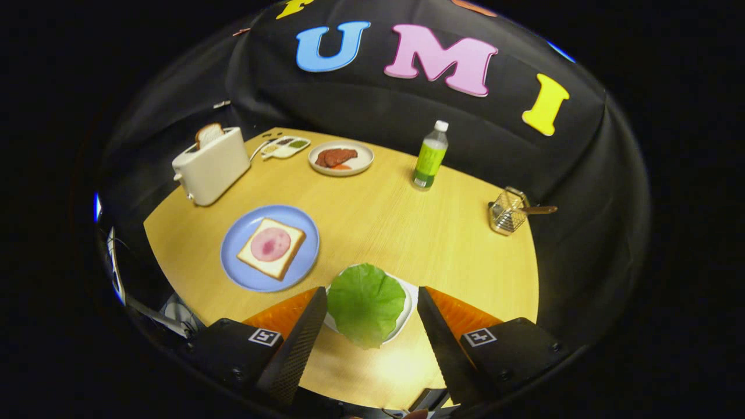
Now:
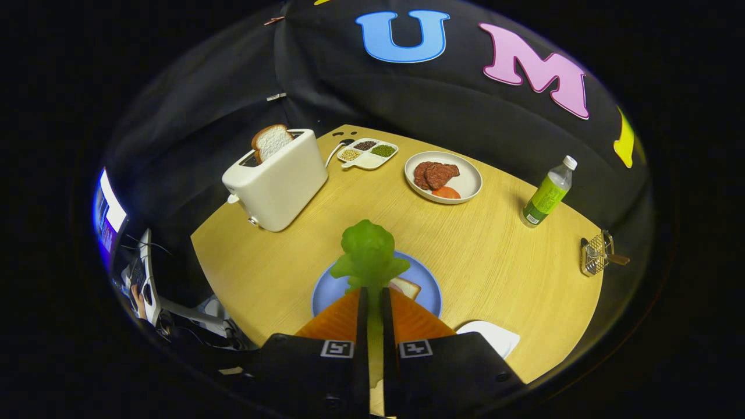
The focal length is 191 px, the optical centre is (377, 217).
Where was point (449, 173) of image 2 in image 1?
[346, 155]
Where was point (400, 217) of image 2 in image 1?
[299, 189]
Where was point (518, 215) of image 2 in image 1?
[409, 182]
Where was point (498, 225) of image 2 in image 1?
[386, 190]
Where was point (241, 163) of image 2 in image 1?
[186, 152]
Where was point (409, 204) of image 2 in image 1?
[310, 179]
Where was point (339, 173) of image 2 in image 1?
[259, 163]
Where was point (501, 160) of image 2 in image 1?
[403, 145]
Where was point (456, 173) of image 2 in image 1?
[354, 155]
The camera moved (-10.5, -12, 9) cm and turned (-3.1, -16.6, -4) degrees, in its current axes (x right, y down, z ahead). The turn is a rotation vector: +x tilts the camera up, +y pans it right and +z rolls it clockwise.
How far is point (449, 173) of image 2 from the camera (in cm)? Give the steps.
In image 1: (346, 155)
Lens distortion: too large to triangulate
Depth by eye ≈ 45.5 cm
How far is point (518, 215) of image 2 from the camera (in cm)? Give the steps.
In image 1: (409, 182)
Lens distortion: too large to triangulate
Depth by eye ≈ 38.1 cm
